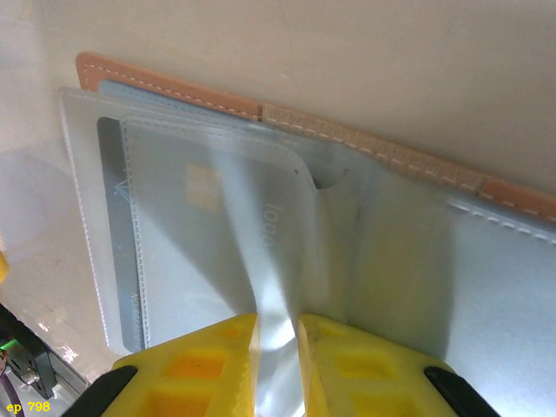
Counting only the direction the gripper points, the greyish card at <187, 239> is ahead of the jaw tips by 7 mm.
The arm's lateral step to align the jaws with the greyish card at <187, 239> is 25 mm left.
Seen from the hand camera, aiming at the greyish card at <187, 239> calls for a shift up.
